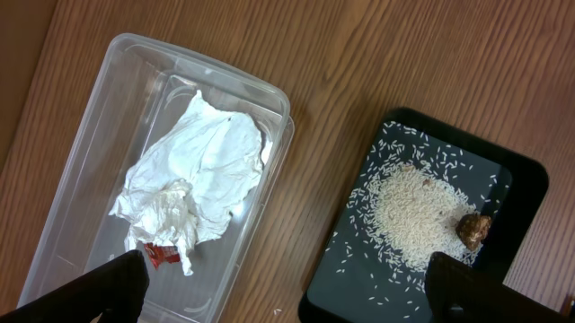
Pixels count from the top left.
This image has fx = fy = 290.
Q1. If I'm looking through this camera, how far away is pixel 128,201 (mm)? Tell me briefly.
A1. The picture puts pixel 128,201 at a depth of 329 mm.

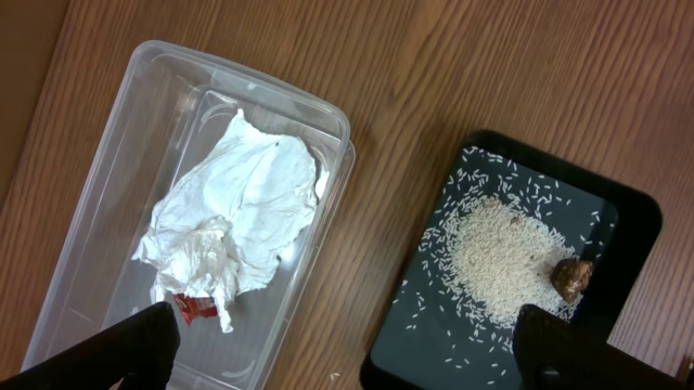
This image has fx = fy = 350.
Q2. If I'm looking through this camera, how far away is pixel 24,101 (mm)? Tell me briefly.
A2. The picture puts pixel 24,101 at a depth of 394 mm.

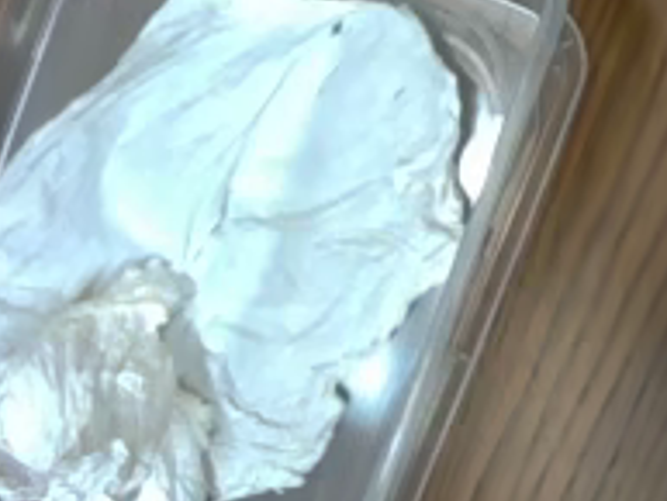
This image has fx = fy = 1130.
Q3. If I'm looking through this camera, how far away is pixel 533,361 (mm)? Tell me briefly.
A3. The picture puts pixel 533,361 at a depth of 368 mm.

